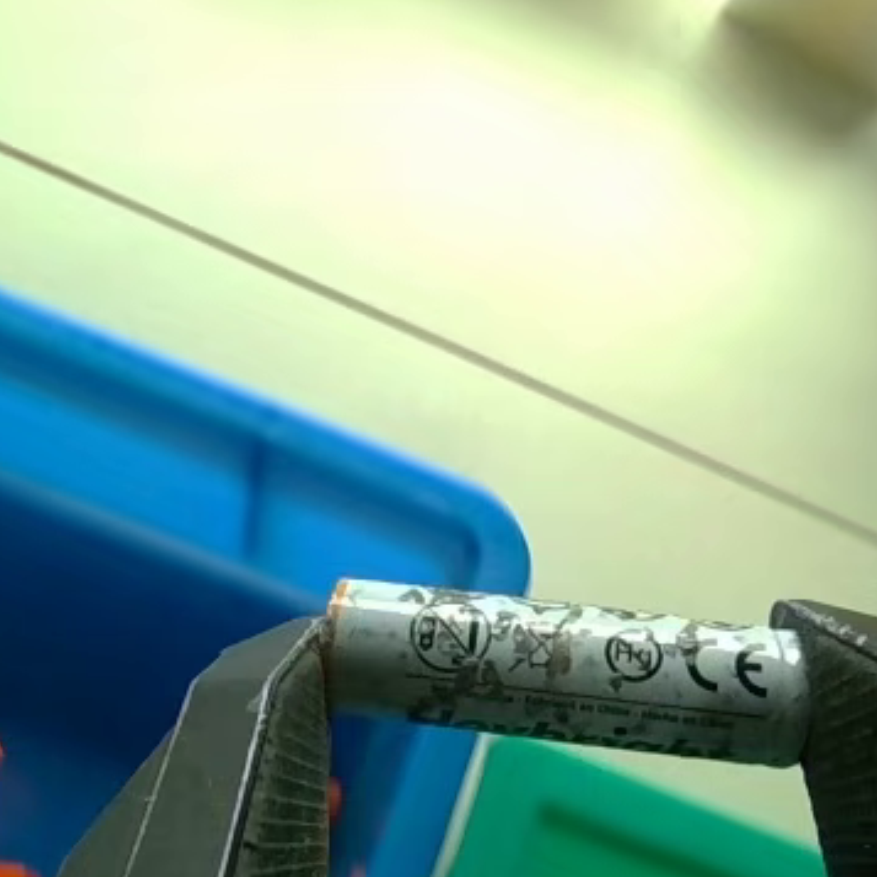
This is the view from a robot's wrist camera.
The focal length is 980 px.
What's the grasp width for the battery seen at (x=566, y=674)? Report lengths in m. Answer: 0.014 meters
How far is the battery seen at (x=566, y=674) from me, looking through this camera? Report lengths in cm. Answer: 9.5 centimeters
